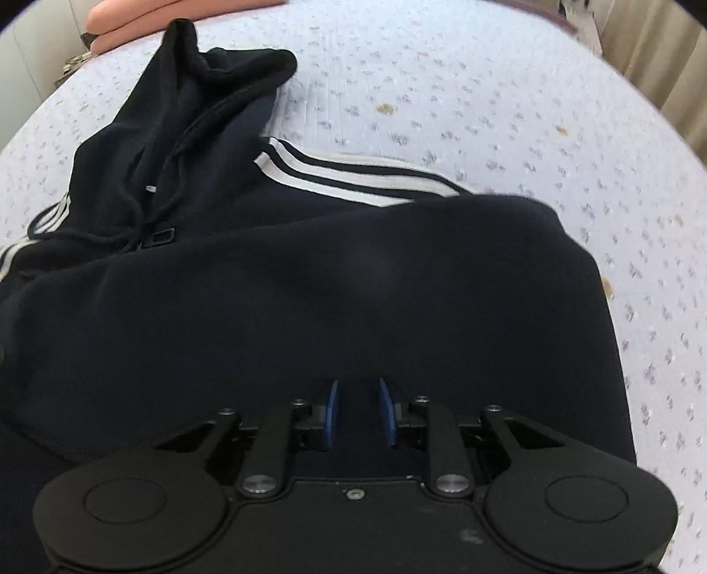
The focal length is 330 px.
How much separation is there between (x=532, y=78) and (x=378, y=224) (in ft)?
1.496

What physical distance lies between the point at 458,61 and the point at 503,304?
0.404 metres

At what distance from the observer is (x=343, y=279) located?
0.148 meters

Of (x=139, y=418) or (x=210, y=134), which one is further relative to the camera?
(x=210, y=134)

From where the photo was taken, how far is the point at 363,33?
0.373 m

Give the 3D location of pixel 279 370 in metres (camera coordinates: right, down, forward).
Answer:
(-0.034, 0.026, 0.137)

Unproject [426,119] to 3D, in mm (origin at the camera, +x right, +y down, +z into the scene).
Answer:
(63, -175, 262)

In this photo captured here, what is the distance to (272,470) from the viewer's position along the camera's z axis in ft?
0.195

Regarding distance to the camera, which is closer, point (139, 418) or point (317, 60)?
point (139, 418)

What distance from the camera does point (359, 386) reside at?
0.137 metres

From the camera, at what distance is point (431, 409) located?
0.091 metres

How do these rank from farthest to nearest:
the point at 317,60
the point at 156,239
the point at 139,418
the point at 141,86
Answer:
the point at 317,60, the point at 141,86, the point at 156,239, the point at 139,418

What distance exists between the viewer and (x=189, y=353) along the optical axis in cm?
13.5

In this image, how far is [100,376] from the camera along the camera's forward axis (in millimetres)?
127

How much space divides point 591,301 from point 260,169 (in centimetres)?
22.8

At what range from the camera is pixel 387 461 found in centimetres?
12.6

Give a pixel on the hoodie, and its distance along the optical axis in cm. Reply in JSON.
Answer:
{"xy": [309, 287], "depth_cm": 14.7}

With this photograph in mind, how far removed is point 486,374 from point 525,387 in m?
0.022
